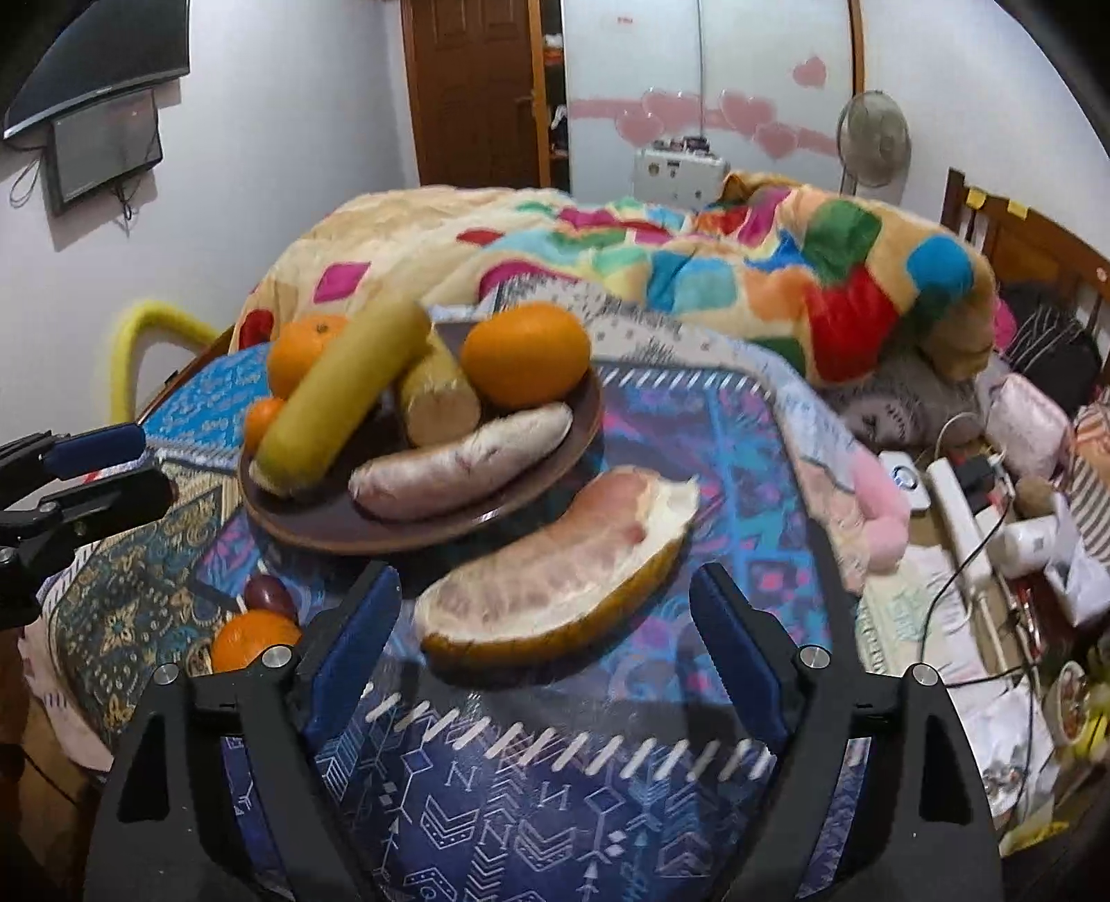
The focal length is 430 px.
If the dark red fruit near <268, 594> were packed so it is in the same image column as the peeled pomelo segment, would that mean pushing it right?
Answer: yes
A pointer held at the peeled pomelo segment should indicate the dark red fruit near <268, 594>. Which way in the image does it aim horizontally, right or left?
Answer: left
